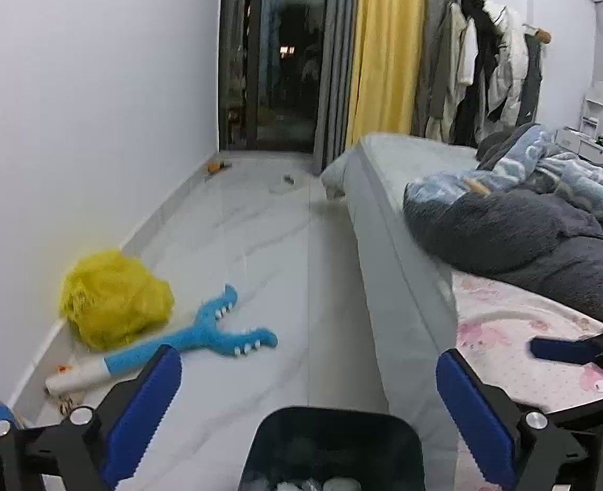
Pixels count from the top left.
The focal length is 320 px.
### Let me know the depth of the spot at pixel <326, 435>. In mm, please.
437 millimetres.

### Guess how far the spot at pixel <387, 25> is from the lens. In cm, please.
159.2 centimetres.

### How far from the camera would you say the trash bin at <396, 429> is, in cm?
38.9 centimetres.

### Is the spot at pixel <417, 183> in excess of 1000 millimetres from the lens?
No.

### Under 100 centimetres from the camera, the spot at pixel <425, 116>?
No.

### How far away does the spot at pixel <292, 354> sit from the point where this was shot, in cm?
84.4 centimetres.

